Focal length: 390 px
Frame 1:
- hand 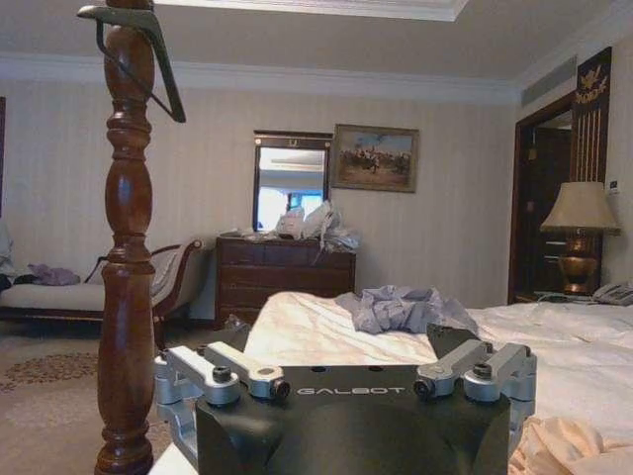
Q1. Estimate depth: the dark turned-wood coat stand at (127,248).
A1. 70 centimetres

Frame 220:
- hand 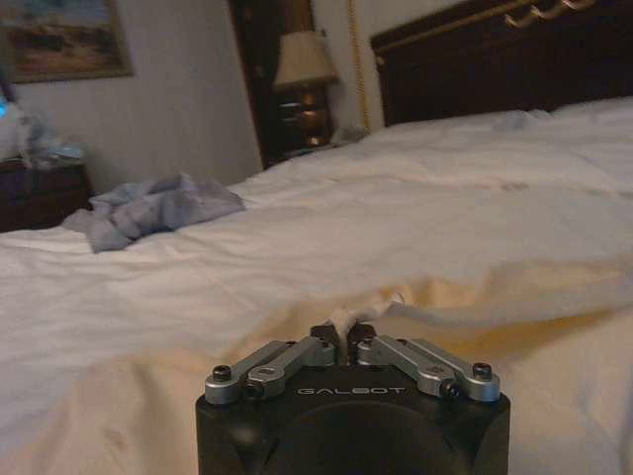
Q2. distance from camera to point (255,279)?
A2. 57 centimetres

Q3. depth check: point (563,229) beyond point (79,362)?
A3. yes

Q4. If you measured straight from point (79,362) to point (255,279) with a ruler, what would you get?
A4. 24 centimetres

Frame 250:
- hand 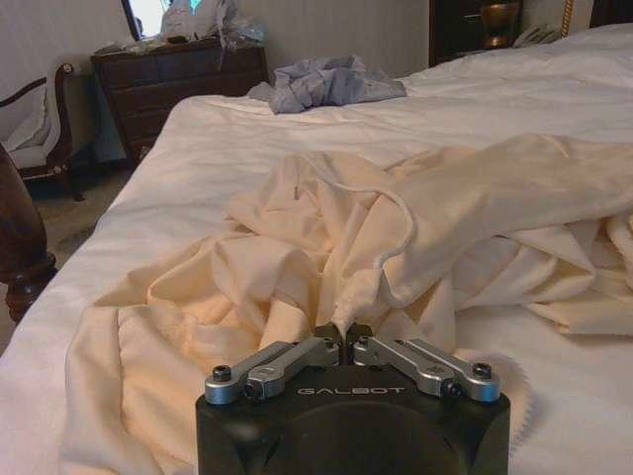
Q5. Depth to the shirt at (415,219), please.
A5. 23 centimetres

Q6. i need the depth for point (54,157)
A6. 256 centimetres

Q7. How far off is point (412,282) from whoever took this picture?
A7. 23 centimetres

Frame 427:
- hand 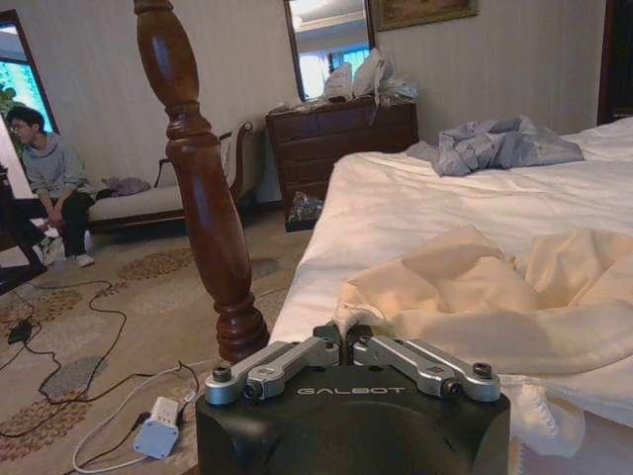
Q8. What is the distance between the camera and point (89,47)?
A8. 349 centimetres

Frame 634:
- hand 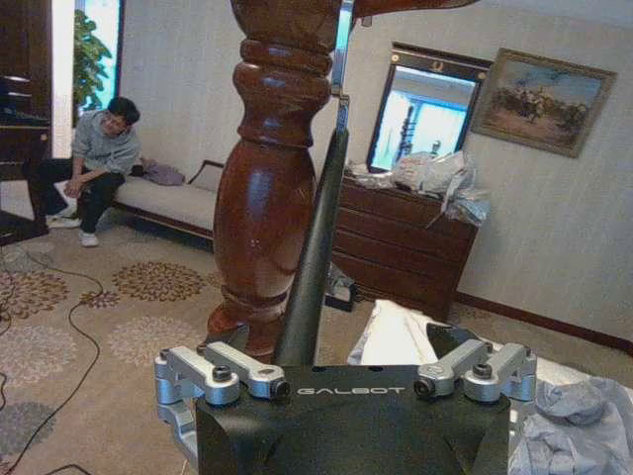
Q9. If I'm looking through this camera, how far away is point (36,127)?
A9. 256 centimetres

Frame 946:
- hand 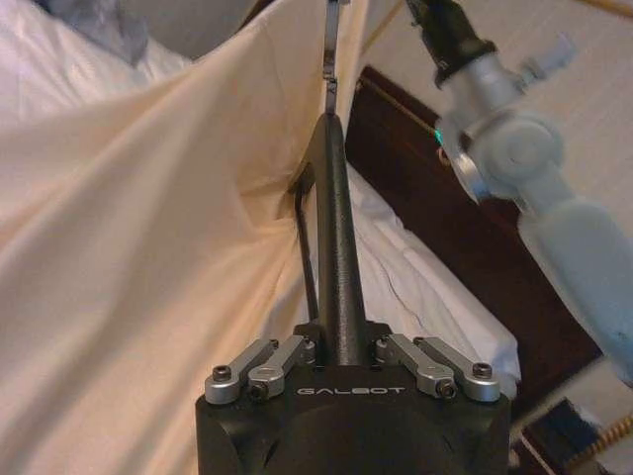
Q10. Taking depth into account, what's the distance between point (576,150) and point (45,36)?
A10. 190 centimetres

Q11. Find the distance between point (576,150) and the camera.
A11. 167 centimetres

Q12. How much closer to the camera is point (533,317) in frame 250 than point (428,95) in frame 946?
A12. 193 centimetres

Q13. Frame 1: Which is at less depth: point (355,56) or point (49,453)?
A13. point (49,453)

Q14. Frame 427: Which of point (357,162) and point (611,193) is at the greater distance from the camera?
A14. point (357,162)

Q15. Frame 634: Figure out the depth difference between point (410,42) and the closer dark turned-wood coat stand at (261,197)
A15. 267 centimetres

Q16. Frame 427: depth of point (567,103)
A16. 329 centimetres

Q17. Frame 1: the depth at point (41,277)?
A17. 337 centimetres

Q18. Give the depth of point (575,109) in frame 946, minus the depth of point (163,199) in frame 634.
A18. -130 centimetres

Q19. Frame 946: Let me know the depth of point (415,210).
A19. 203 centimetres

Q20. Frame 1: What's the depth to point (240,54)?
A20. 345 centimetres

